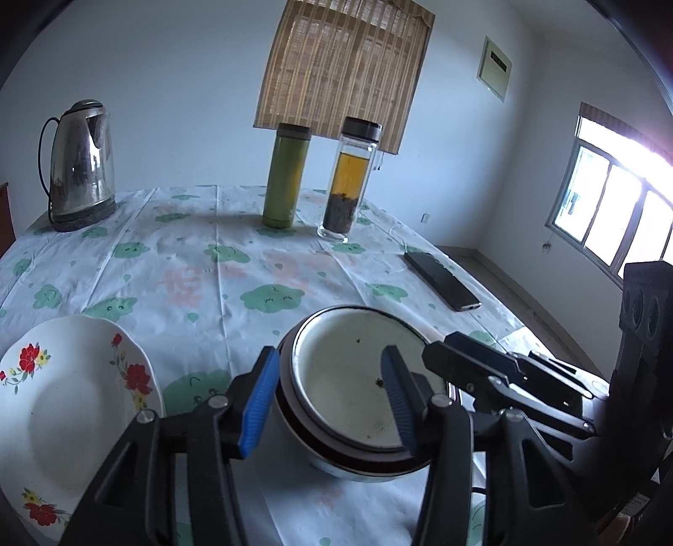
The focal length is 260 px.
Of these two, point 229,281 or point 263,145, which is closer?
point 229,281

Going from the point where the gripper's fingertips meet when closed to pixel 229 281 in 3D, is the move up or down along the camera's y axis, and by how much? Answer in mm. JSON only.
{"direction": "up", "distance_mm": 41}

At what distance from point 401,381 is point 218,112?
5.734 ft

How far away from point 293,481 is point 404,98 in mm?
2288

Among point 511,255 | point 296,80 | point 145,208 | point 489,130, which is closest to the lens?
point 145,208

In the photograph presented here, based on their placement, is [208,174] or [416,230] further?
[416,230]

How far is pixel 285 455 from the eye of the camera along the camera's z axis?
148mm

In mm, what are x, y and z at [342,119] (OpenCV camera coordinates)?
(97, -1221, 1582)

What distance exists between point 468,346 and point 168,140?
178.7 cm

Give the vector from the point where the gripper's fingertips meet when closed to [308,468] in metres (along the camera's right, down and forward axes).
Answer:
(-0.014, 0.090, 0.013)

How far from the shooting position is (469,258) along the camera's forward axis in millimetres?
3040

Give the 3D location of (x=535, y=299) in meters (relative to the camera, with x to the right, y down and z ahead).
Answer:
(2.491, 0.145, 2.359)

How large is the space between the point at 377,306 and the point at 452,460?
267mm

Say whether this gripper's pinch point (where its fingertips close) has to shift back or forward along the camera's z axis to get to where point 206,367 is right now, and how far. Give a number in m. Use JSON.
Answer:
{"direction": "forward", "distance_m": 0.058}

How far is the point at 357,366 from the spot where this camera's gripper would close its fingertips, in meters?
0.051

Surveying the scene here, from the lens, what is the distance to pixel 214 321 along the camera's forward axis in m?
0.232

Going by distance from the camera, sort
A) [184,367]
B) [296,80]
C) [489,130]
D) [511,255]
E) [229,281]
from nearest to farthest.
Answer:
[184,367]
[229,281]
[296,80]
[489,130]
[511,255]

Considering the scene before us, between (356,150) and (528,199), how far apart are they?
3.202 metres

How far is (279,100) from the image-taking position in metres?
1.358

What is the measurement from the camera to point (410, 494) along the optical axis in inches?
5.34

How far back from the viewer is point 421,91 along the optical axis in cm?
158.1

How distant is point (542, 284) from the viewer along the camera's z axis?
2.276m

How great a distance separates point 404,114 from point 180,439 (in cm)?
227.7

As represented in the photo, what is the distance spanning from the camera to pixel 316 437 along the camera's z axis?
107 mm

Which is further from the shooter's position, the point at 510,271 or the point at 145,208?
the point at 510,271

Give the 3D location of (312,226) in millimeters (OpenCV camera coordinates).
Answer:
(-31, -117, 484)

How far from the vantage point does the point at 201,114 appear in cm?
117.7
